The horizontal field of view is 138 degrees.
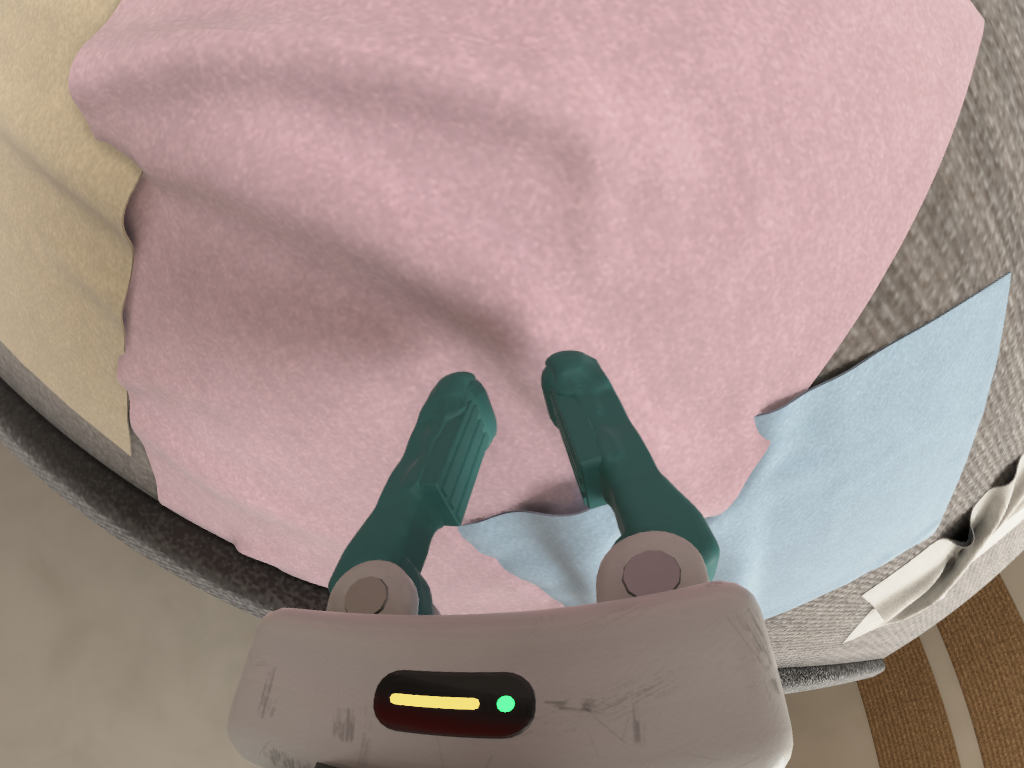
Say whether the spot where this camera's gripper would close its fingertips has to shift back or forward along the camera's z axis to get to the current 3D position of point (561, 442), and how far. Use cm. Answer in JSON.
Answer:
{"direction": "forward", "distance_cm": 5.0}

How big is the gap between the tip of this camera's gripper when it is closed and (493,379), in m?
0.034

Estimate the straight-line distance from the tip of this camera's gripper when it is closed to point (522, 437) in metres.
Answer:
0.054

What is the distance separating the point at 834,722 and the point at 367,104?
2.166 m

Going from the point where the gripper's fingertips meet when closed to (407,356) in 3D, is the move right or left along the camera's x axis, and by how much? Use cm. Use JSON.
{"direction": "left", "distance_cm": 4.0}

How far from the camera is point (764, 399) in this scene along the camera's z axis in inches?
6.23

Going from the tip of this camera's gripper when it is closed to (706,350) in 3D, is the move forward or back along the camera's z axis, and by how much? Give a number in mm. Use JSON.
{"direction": "forward", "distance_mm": 24}

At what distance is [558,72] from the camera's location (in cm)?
9.2

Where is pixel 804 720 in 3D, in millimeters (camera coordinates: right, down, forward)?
(1244, 1431, 1085)

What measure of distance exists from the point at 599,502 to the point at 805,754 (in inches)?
83.72

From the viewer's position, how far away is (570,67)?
0.092 m

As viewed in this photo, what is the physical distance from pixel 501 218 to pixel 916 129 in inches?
6.55

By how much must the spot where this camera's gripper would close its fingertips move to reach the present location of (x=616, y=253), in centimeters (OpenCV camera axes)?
(3.1, -4.4, 0.4)

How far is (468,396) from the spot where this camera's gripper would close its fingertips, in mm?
17

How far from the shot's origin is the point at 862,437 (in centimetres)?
17.1

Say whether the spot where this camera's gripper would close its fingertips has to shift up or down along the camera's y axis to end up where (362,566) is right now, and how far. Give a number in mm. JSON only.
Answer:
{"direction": "down", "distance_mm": 33}

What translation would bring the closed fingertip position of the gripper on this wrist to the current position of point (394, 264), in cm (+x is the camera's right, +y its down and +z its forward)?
(-3.7, -3.9, -0.1)

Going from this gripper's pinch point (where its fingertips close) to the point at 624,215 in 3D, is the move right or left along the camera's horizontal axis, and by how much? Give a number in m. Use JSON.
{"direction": "right", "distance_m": 0.033}

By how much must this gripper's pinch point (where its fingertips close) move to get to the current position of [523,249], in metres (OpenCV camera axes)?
(0.002, -0.045, 0.005)

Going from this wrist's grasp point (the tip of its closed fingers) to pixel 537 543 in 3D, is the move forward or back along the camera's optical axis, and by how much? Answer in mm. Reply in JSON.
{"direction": "forward", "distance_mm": 88}
